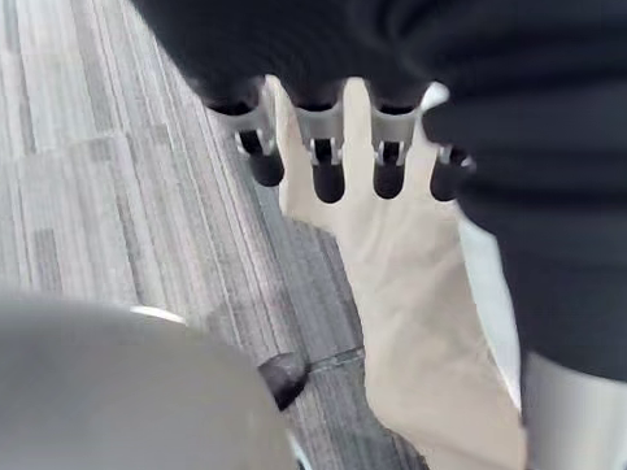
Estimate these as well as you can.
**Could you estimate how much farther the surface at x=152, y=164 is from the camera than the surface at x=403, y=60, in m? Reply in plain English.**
The surface at x=152, y=164 sits 0.594 meters further back.

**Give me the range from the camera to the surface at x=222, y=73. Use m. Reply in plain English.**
0.092 meters.

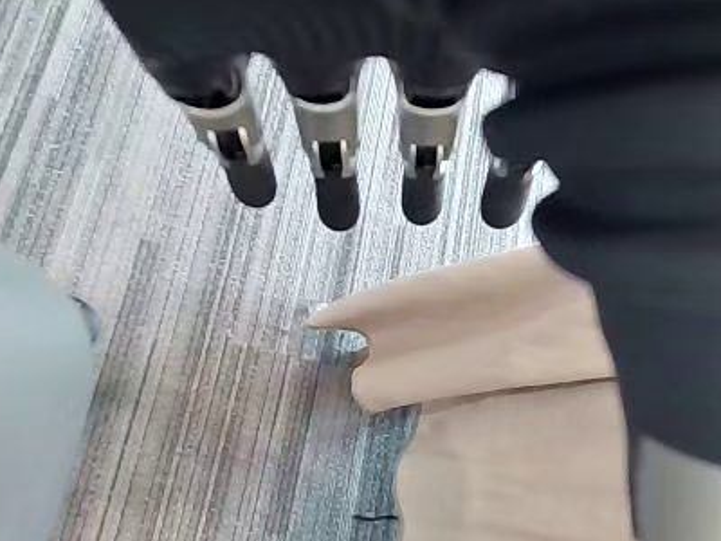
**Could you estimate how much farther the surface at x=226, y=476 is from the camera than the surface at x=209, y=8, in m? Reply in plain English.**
The surface at x=226, y=476 sits 0.463 meters further back.

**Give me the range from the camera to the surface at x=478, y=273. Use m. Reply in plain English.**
0.383 meters.

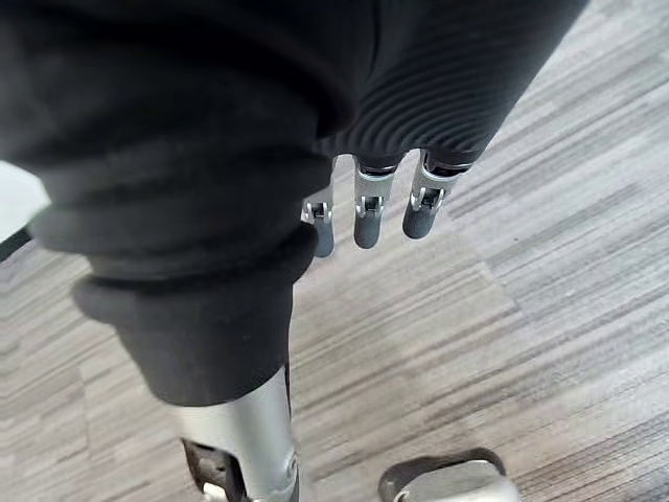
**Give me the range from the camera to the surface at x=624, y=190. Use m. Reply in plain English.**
0.491 meters.

